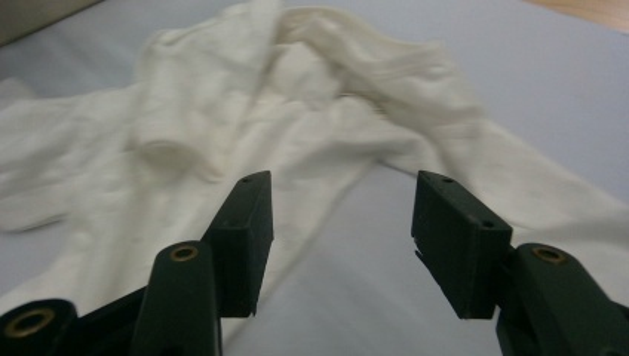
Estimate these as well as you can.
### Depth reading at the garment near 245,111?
8.9 in

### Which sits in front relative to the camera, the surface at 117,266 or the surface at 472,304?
the surface at 472,304

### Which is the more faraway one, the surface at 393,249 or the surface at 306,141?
the surface at 306,141

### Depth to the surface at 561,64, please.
9.2 in

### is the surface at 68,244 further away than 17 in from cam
no

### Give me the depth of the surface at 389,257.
6.6 in

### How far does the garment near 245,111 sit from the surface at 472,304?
7.5 in

